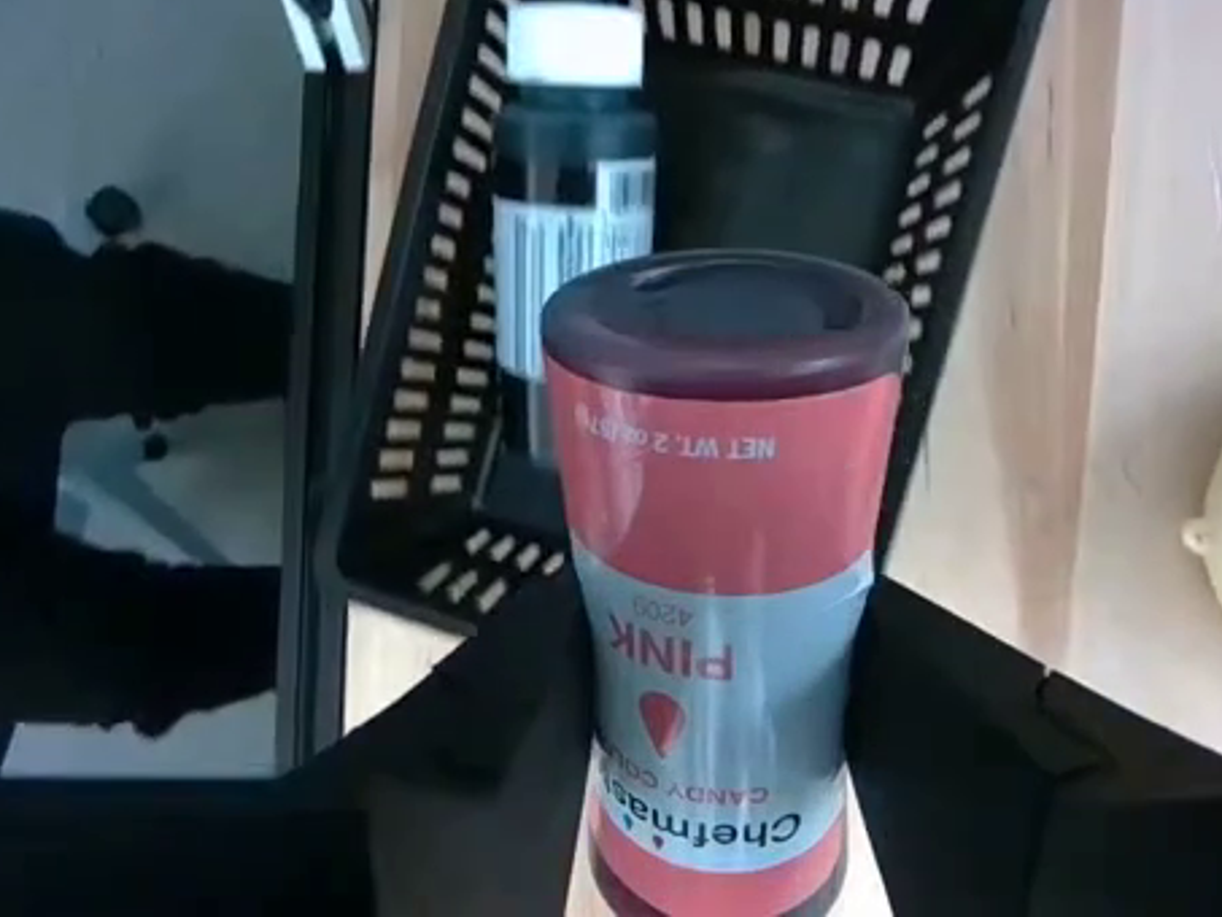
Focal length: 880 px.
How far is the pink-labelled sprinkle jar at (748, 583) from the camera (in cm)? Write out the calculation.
True size ~ 2.8 cm
Edges: (581, 583), (872, 583)
Size in the image = 872 - 581 = 291 px
Depth = focal length * true size / size in the image = 880 * 2.8 / 291 = 8.5 cm
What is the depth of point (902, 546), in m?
0.215
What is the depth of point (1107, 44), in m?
0.201
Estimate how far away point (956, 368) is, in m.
0.211
